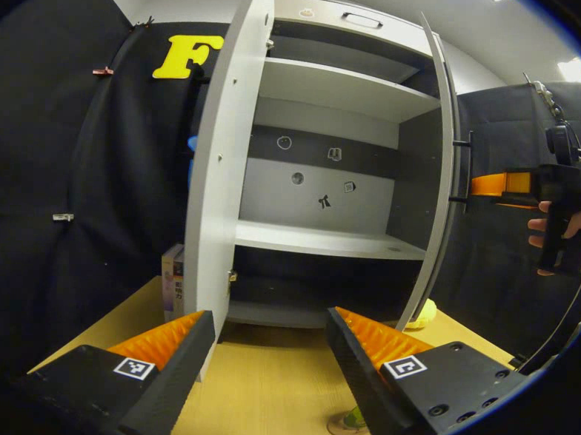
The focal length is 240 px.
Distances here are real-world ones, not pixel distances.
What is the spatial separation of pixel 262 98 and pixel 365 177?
0.451 meters

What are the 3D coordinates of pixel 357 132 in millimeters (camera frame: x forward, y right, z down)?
(723, 230, -319)

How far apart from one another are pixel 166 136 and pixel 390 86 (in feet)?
2.717

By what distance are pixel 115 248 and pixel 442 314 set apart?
1.318 m

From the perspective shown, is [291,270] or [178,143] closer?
[291,270]

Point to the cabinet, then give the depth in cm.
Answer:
(330, 154), 72.4 cm

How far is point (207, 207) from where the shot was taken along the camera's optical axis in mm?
203

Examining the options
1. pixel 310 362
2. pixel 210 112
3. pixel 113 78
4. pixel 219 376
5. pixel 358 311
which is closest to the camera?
pixel 210 112

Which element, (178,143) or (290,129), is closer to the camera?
(290,129)

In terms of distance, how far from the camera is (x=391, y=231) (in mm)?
738

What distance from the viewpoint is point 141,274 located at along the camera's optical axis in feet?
2.677

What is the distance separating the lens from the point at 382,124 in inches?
28.68

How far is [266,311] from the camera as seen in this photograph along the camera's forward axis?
49.3cm

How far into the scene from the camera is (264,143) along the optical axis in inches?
27.57

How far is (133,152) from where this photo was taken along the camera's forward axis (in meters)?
0.741

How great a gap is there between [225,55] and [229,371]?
2.002 feet

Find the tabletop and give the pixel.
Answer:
(263, 384)

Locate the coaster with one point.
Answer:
[344, 430]

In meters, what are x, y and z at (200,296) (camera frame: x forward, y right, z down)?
(0.214, -0.088, 0.092)

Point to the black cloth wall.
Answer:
(18,214)

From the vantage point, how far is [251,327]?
589mm
